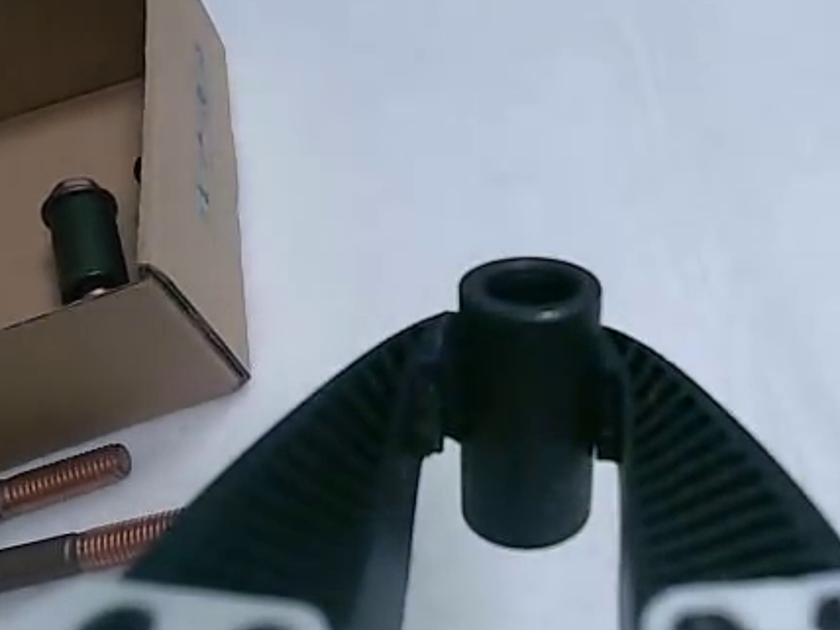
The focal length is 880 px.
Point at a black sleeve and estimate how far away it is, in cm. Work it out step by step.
Pixel: (526, 436)
Edges: (507, 260), (559, 542)
Size in pixels = sqrt((559 - 507)^2 + (542 - 260)^2) = 287 px
Actual size ≈ 4.1 cm
Distance = focal length * actual size / size in pixels = 880 * 4.1 / 287 = 12.6 cm
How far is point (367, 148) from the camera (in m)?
0.271
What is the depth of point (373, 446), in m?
0.103
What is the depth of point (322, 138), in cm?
27.7
